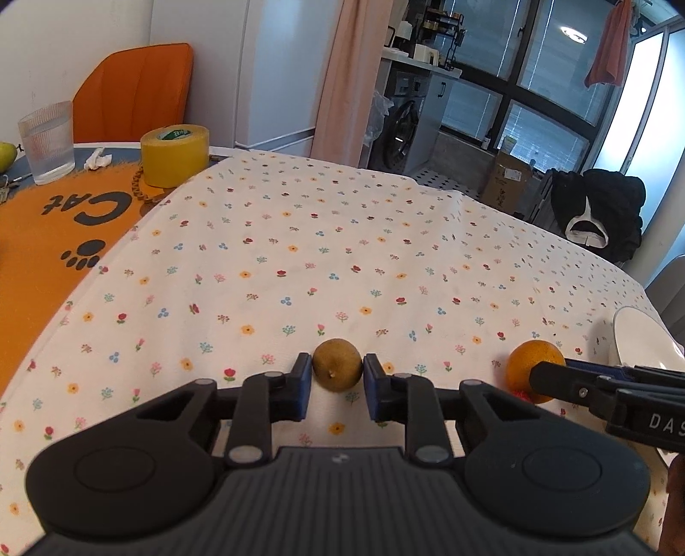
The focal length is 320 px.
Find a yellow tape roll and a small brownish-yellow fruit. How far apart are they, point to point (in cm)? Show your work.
Yellow tape roll: pixel (174, 153), depth ≈ 27.6 cm
Small brownish-yellow fruit: pixel (336, 359), depth ≈ 15.2 cm
Offset across the image ≈ 24.0 cm
Depth offset = 27.6 - 15.2 = 12.4 cm
Straight-line distance = sqrt(offset across the image^2 + depth offset^2) = sqrt(24.0^2 + 12.4^2) = 27.0 cm
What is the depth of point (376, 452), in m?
0.060
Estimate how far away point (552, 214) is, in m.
0.974
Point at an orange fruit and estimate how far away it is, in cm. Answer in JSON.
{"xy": [531, 352], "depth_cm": 16.9}
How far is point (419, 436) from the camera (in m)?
0.067
